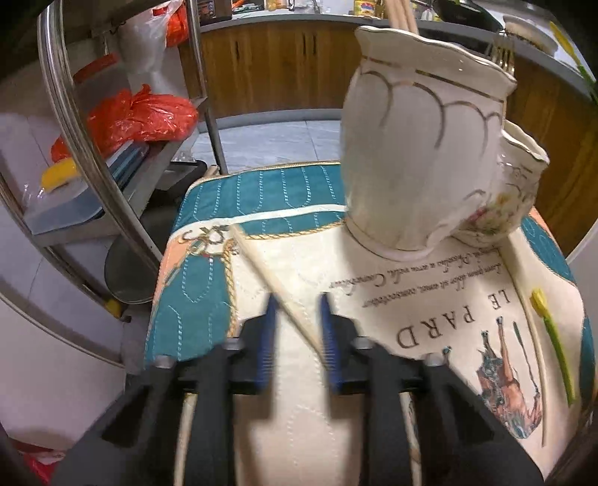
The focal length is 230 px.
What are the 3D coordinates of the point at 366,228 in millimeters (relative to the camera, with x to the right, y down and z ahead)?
(44, -11, 137)

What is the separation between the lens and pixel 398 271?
0.138 m

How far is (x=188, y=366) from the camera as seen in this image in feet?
0.236

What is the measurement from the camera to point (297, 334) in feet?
0.381

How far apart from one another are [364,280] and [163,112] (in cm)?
48.7

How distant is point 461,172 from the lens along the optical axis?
7.5 cm

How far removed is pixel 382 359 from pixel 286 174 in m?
0.163

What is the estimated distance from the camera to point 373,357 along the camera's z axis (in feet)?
0.236

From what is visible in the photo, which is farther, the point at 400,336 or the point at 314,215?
the point at 314,215

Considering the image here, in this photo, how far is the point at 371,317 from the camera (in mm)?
120

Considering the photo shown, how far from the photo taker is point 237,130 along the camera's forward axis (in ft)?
4.478

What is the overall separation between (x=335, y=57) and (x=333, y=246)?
1470 millimetres

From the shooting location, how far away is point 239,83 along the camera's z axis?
114.2 centimetres

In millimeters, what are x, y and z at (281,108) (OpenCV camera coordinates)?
(-96, -900, 1322)

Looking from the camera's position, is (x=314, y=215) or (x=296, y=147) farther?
(x=296, y=147)

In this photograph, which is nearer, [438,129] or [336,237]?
[438,129]

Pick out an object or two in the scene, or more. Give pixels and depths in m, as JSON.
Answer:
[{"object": "quilted placemat", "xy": [307, 393], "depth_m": 0.097}, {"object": "larger holder", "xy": [411, 150], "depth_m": 0.078}, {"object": "single pale chopstick", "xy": [277, 280], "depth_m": 0.136}]

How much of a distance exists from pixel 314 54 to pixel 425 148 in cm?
146.4
